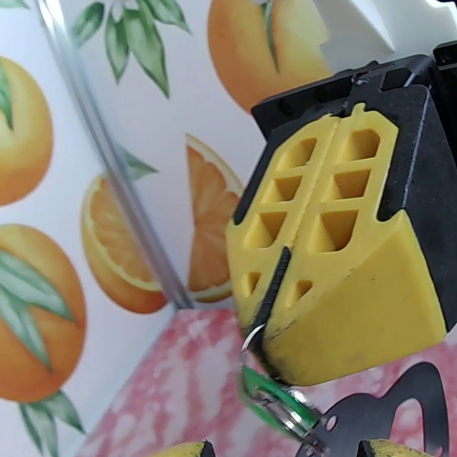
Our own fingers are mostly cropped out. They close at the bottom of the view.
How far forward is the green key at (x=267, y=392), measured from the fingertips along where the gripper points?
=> 0.6 cm
